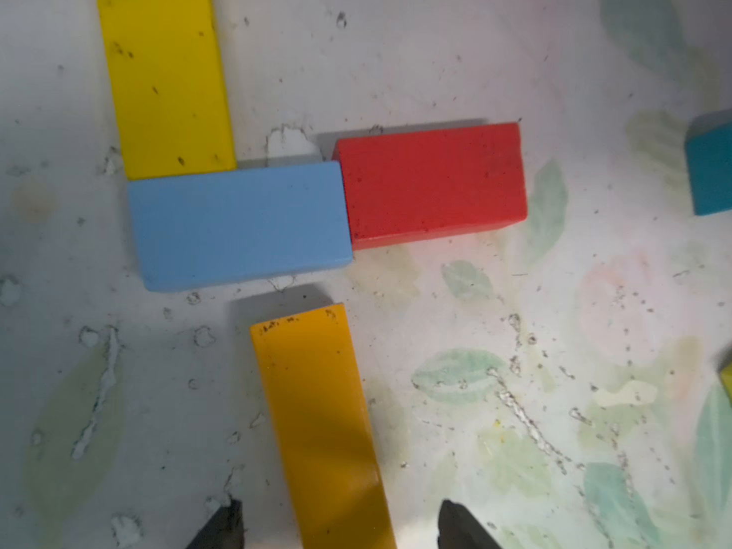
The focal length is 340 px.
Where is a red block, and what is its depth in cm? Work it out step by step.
Pixel: (434, 183)
Edges: (345, 195), (524, 173)
Apparent span = sqrt((524 - 345)^2 + (195 - 173)^2) = 180 px
Real span ≈ 5.7 cm
Depth = focal length * real span / apparent span = 340 * 5.7 / 180 = 10.8 cm
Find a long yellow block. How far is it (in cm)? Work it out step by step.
Pixel: (167, 86)
Edges: (112, 93), (223, 74)
Apparent span = sqrt((223 - 112)^2 + (93 - 74)^2) = 113 px
Real span ≈ 2.9 cm
Depth = focal length * real span / apparent span = 340 * 2.9 / 113 = 8.7 cm
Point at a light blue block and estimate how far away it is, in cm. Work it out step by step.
Pixel: (239, 225)
Edges: (133, 239), (346, 211)
Apparent span = sqrt((346 - 133)^2 + (239 - 211)^2) = 215 px
Real span ≈ 5.9 cm
Depth = focal length * real span / apparent span = 340 * 5.9 / 215 = 9.3 cm
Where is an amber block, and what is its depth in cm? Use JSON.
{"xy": [323, 440], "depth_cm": 9.5}
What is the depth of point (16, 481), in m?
0.101
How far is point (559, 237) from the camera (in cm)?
12.5
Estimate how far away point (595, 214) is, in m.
0.127
